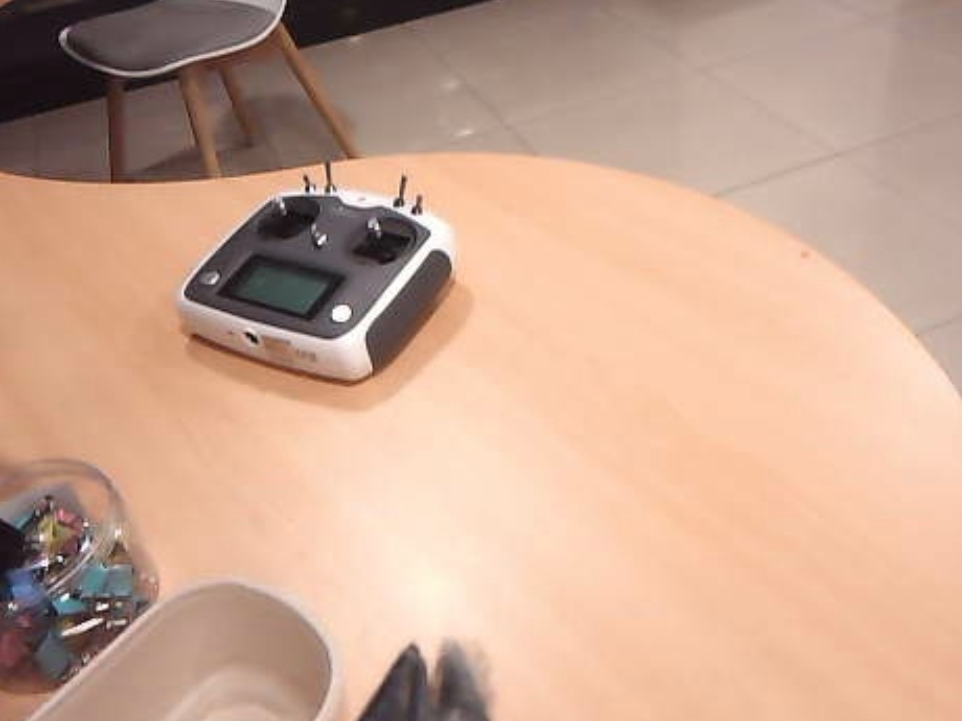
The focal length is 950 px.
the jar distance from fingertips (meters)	0.44
